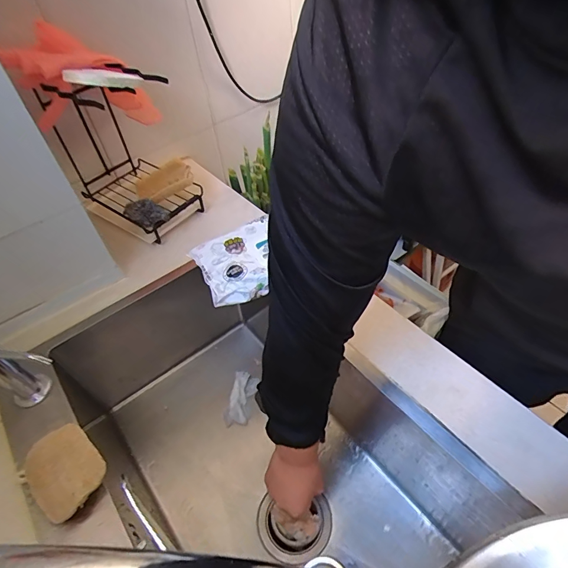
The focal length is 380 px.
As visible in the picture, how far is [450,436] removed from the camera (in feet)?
1.437

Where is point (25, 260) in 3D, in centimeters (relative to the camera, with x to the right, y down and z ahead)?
(-35.8, -3.2, 52.9)

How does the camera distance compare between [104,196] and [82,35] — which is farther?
[104,196]

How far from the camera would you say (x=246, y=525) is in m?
0.576

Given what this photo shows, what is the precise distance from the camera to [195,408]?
2.317 ft

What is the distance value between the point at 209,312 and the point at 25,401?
0.331 meters

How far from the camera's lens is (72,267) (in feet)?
1.881

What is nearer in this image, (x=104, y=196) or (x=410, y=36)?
(x=410, y=36)

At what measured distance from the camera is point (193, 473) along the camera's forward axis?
62.4 centimetres

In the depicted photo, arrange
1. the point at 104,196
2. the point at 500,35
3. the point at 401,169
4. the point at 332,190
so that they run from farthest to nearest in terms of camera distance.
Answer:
the point at 104,196
the point at 332,190
the point at 401,169
the point at 500,35

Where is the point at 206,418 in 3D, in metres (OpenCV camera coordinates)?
(-0.140, 0.244, 0.696)

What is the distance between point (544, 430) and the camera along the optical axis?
0.425 meters

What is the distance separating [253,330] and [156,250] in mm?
258

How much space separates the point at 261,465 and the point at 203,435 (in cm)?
11.5

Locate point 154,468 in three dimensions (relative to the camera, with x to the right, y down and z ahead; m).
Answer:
(-0.212, 0.301, 0.625)

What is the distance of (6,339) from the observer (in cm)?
55.3

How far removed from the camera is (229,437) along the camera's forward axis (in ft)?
2.186

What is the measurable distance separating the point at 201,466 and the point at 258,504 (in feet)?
0.364

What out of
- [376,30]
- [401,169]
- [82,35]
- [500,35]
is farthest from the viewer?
[82,35]

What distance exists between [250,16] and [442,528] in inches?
37.44

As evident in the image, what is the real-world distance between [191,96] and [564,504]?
90.4 cm

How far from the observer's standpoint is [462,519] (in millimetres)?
480

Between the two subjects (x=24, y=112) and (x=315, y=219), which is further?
(x=24, y=112)
